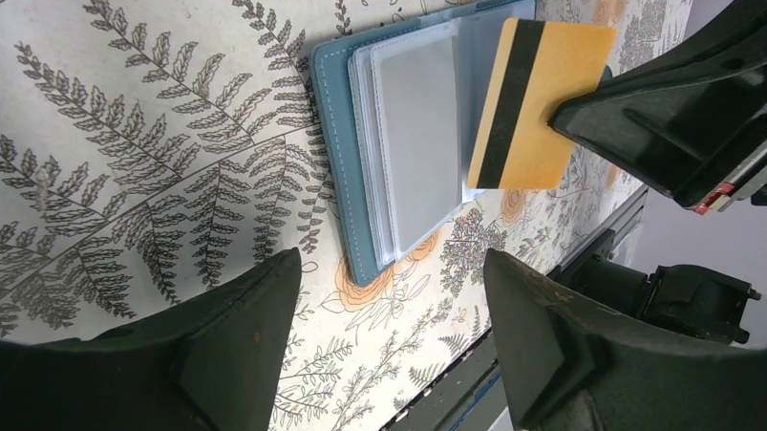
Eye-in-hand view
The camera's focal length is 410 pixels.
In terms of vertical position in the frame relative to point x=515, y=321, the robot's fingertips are further up.
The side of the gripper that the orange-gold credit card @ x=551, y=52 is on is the right.
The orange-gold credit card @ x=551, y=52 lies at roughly 7.1 inches from the camera.
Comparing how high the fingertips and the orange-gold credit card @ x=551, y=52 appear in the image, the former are lower.
